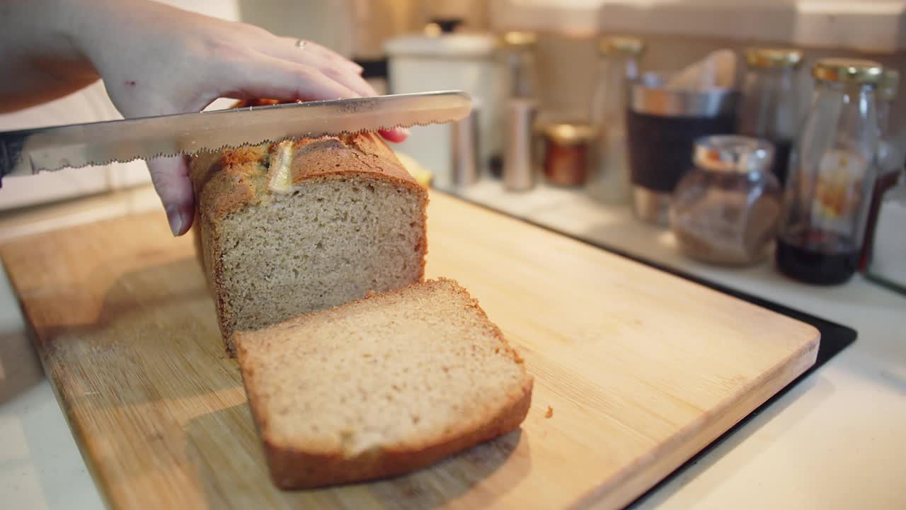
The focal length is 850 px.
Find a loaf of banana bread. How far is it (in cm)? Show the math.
Location: (306, 228)
Edges: (198, 248), (427, 202)
Apparent size = √((427 - 198)² + (248 - 202)²) = 234 px
True size ≈ 11.7 cm
Distance from the camera = focal length × true size / apparent size = 850 × 11.7 / 234 = 42.5 cm
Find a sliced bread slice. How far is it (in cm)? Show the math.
Location: (379, 384)
Edges: (252, 409), (521, 360)
Apparent size = √((521 - 252)² + (409 - 360)²) = 273 px
True size ≈ 11.3 cm
Distance from the camera = focal length × true size / apparent size = 850 × 11.3 / 273 = 35.2 cm
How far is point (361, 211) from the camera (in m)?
0.427
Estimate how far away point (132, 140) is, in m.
0.380
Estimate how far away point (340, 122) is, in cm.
42.4
